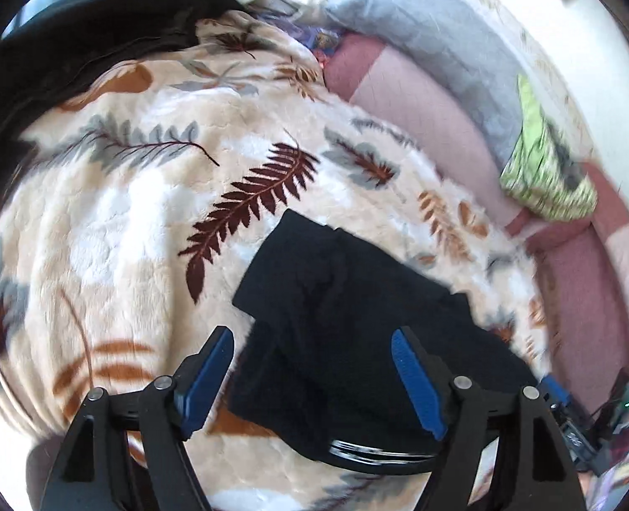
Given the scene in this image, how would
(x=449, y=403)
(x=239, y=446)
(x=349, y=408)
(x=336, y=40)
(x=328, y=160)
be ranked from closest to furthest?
(x=449, y=403)
(x=239, y=446)
(x=349, y=408)
(x=328, y=160)
(x=336, y=40)

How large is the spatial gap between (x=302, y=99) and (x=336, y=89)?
19.0cm

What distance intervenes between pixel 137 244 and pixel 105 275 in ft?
0.10

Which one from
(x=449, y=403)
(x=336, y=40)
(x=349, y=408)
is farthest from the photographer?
(x=336, y=40)

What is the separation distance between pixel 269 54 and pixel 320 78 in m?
0.14

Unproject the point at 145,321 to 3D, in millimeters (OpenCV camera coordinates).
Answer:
(-101, 39, 126)

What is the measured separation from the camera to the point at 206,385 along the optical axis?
0.242 feet

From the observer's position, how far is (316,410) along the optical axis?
5.94 inches

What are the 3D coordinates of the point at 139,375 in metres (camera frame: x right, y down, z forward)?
(-0.101, 0.069, 0.111)

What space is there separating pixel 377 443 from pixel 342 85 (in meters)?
0.64

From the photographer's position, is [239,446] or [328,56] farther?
[328,56]

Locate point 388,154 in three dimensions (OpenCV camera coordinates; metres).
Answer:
(0.134, -0.183, 0.428)

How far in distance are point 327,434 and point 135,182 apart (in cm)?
23.9

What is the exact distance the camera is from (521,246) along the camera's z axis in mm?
684

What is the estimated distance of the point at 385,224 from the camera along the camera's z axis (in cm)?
31.5

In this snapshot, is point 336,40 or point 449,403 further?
point 336,40

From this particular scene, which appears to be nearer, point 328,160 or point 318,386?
point 318,386

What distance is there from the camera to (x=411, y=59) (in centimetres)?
44.6

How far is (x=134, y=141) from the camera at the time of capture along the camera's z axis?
18.2cm

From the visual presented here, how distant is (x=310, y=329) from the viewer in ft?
0.55

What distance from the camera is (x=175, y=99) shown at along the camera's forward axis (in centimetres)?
22.1

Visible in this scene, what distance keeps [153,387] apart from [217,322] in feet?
0.32

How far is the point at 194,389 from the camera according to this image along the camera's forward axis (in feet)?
0.22
